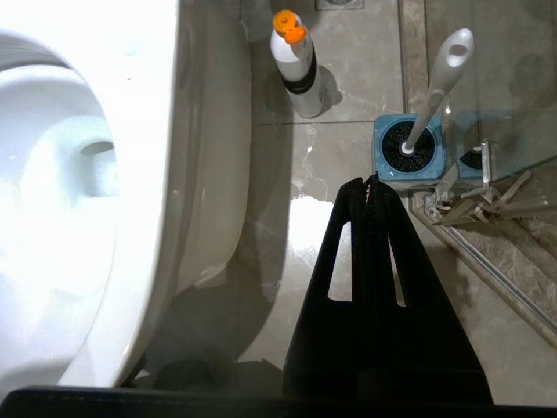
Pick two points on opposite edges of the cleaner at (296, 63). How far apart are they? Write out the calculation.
Real span ~ 5.9 cm
Opposite edges: (278, 71), (316, 56)
Apparent span = sqrt((316 - 278)**2 + (71 - 56)**2) = 41 px
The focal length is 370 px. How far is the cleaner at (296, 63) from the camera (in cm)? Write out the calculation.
Distance from the camera = focal length * real span / apparent span = 370 * 5.9 / 41 = 53.2 cm
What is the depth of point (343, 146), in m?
0.722
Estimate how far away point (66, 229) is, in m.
0.503
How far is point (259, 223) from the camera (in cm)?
72.5
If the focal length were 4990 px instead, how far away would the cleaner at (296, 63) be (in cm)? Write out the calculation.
Distance from the camera = focal length * real span / apparent span = 4990 * 5.9 / 41 = 718.1 cm
